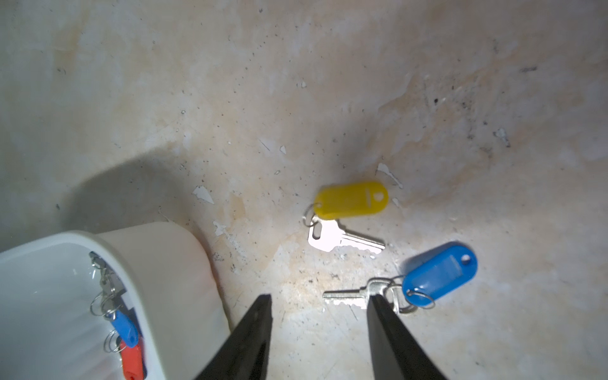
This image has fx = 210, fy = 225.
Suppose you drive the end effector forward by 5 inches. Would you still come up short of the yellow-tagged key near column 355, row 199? Nope.
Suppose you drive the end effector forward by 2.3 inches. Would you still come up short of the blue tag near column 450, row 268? Nope.
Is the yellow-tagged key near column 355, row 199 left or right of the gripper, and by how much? 1.1 inches right.
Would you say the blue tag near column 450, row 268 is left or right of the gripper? Right.
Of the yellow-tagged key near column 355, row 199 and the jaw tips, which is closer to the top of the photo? The yellow-tagged key near column 355, row 199.
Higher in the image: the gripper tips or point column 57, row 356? The gripper tips.
